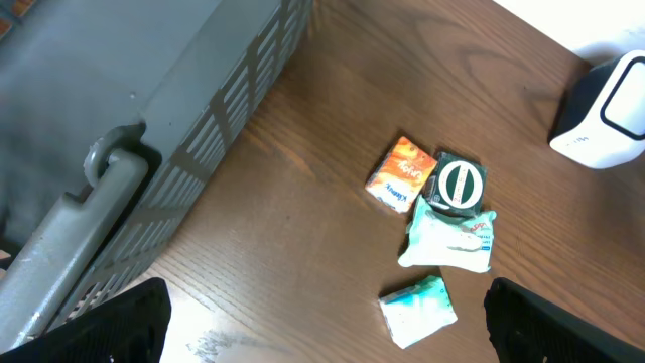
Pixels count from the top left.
| the packet at (450, 240) depth value | 36.5 centimeters |
| the packet at (450, 240) offset left or right | 14.1 centimeters right |
